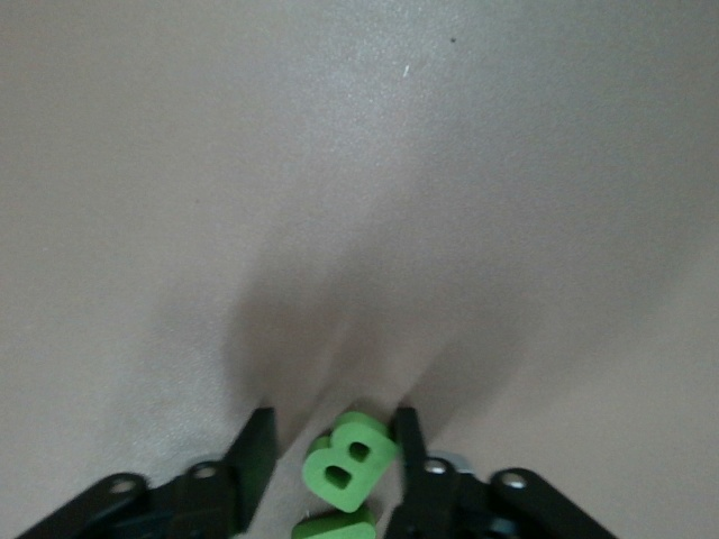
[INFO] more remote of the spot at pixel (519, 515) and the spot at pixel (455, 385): the spot at pixel (455, 385)
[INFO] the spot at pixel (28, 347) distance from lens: 15.1 centimeters
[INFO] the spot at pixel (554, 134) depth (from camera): 14.3 centimeters
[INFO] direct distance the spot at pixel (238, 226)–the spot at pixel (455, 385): 9.3 centimeters
